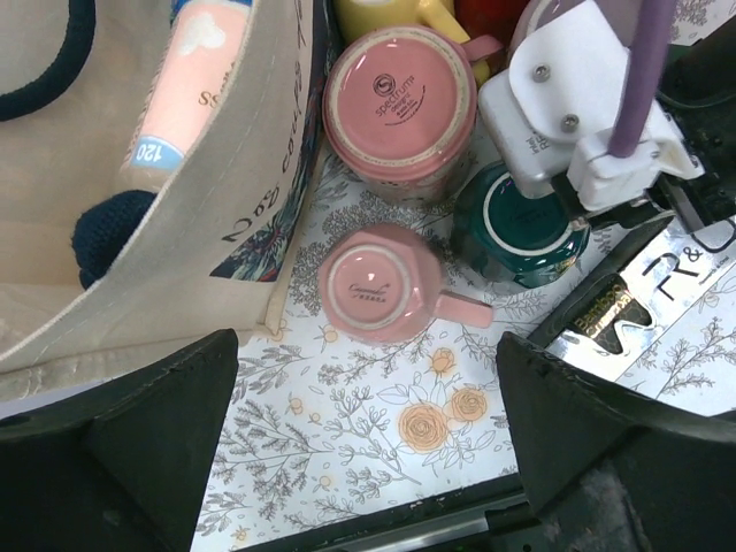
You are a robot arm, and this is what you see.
As far as I can tell, the spot at pixel (324, 481) is 0.376 m from the camera.
As far as I can tell, the small pink mug at (380, 284) is 0.249 m from the camera.
As far as I can tell, the spot at pixel (212, 505) is 0.398 m from the camera.
As far as I can tell, the spot at pixel (455, 150) is 0.237 m from the camera.
